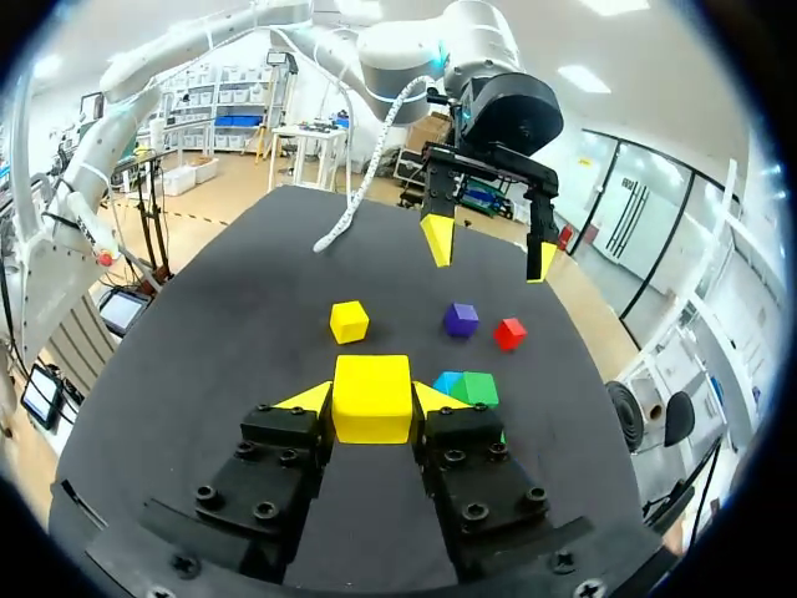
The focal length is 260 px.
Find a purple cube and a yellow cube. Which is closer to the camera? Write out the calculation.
Purple cube: at (461, 320), depth ≈ 30.9 cm
Yellow cube: at (371, 391), depth ≈ 8.9 cm
Depths: 8.9 < 30.9
Closer: yellow cube
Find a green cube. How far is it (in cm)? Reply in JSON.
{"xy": [475, 389], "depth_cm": 19.0}
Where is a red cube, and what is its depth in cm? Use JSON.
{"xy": [511, 333], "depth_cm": 31.2}
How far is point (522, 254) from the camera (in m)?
0.620
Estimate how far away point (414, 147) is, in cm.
337.6
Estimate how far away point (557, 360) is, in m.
0.330
